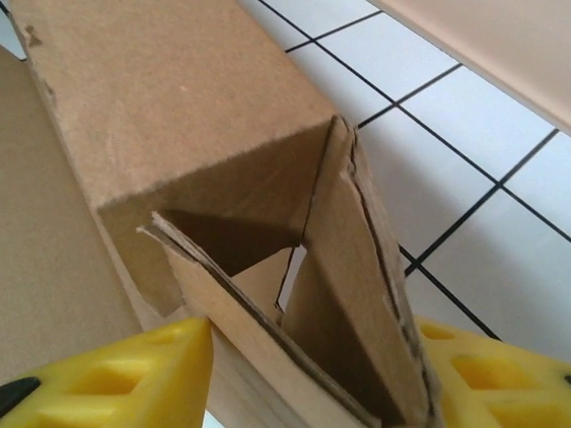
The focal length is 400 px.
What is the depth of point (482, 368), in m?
0.070
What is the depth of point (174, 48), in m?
0.087
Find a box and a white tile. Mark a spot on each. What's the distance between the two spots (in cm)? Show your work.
Box: at (216, 166), depth ≈ 7.2 cm
White tile: at (462, 108), depth ≈ 33.2 cm
Gap across the image ≈ 17.0 cm
Depth gap = 33.2 - 7.2 = 26.0 cm
Straight-line distance = √(gap across the image² + depth gap²) = √(17.0² + 26.0²) = 31.1 cm
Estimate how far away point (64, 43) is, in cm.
8.5
